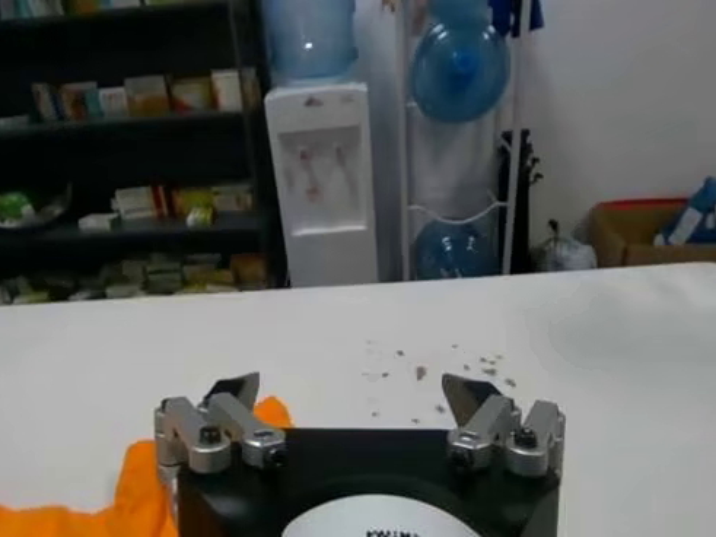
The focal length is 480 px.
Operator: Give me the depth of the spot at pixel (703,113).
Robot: 1.72 m.
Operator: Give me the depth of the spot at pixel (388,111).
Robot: 1.72 m.
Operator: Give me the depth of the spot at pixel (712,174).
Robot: 1.81 m.
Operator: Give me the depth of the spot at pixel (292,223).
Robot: 1.54 m.
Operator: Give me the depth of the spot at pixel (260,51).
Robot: 1.62 m.
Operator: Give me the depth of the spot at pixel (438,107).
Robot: 1.36 m.
